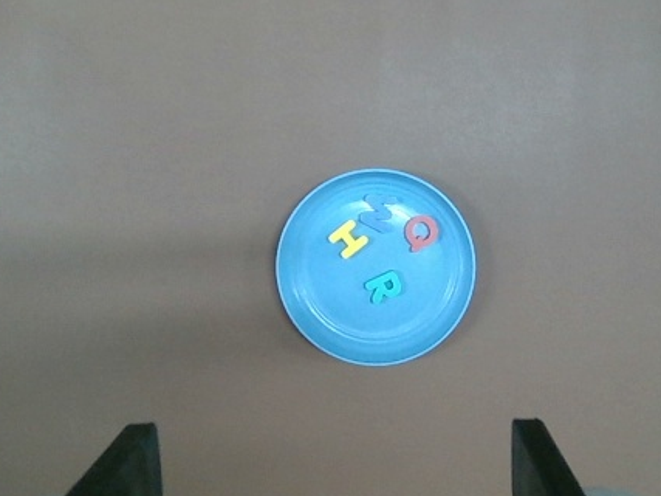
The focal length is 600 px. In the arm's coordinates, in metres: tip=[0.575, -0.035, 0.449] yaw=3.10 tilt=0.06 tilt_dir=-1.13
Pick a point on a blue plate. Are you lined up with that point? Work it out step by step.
Blue plate: at (375, 253)
Spot straight below the gripper: (373, 240)
Offset right in the picture ~ 0.002 m
Offset up in the picture ~ -0.013 m
Picture right, in the arm's axes = (cos(yaw), sin(yaw)) = (cos(3.10), sin(3.10)) = (-0.999, 0.042)
Picture up, in the arm's axes = (-sin(yaw), cos(yaw)) = (-0.042, -0.999)
Move = offset right * picture right + offset up * picture up = 0.002 * (-0.999, 0.042) + (-0.013) * (-0.042, -0.999) = (-0.001, 0.013) m
Goal = tip + move = (0.575, -0.035) + (-0.001, 0.013) = (0.574, -0.022) m
Distance to move = sqrt((-0.001)**2 + 0.013**2) = 0.013 m
Lined up (within 0.02 m)? 0.013 < 0.02, so yes
